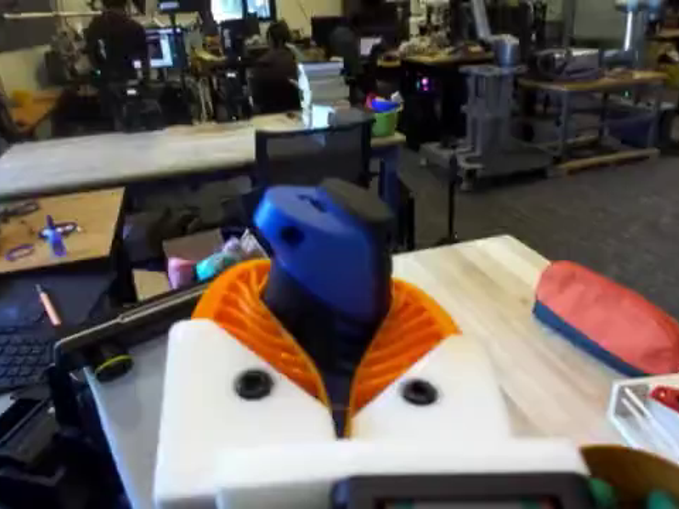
farther from lens, the red pouch at (x=610, y=318) or the spot at (x=161, y=139) = the spot at (x=161, y=139)
farther from lens, the spot at (x=132, y=395) or the spot at (x=494, y=58) = the spot at (x=494, y=58)
farther from lens, the spot at (x=265, y=120) or the spot at (x=201, y=156) = the spot at (x=265, y=120)
estimated 3D distance, the spot at (x=494, y=58) to the red pouch at (x=610, y=318) = 417 cm
depth at the spot at (x=467, y=122) = 431 cm
measured distance the spot at (x=467, y=122) to the spot at (x=201, y=156) = 275 cm
